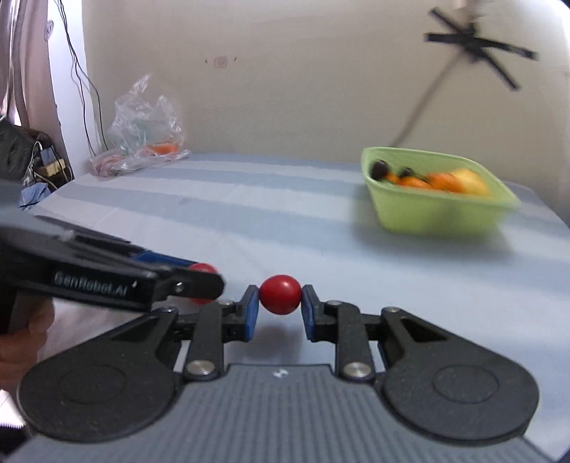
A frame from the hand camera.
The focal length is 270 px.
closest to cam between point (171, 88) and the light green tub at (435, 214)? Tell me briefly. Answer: I'd say the light green tub at (435, 214).
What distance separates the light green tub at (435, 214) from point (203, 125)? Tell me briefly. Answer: Best guess: 55.2 centimeters.
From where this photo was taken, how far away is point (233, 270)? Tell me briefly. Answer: The depth is 21.7 centimeters.
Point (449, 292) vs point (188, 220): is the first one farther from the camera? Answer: No.
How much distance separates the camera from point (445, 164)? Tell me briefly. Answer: 33.3 centimeters, roughly.
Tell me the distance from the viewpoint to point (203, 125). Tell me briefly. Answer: That's 58.6 centimeters.
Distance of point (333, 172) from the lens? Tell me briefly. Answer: The camera is 40.7 centimeters from point (333, 172).
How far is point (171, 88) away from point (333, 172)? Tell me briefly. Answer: About 47.1 centimeters.
